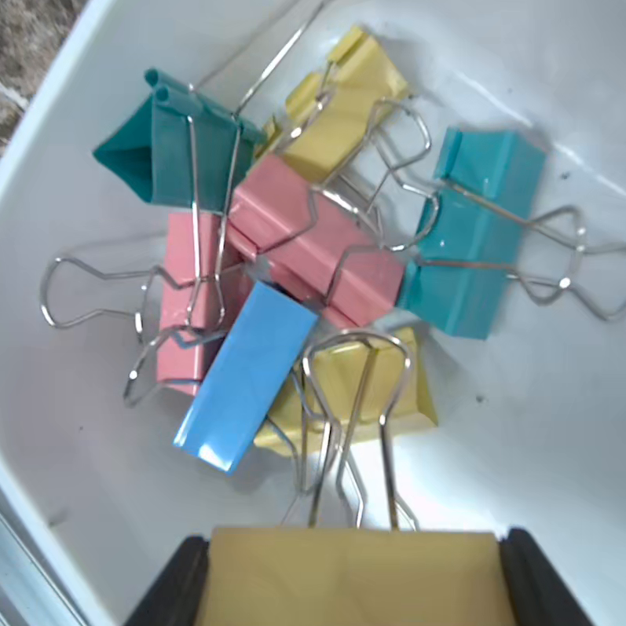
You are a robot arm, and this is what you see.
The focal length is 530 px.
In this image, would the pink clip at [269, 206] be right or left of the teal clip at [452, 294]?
left

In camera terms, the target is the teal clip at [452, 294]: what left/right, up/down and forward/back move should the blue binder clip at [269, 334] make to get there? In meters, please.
right by 0.049 m, up by 0.011 m and back by 0.009 m

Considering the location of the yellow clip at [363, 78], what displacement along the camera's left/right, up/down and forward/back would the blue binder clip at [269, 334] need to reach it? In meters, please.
right by 0.026 m, up by 0.066 m and back by 0.000 m

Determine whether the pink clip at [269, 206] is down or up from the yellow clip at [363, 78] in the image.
down

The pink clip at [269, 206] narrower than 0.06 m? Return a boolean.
true

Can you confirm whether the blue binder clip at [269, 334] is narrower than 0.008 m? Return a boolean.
false

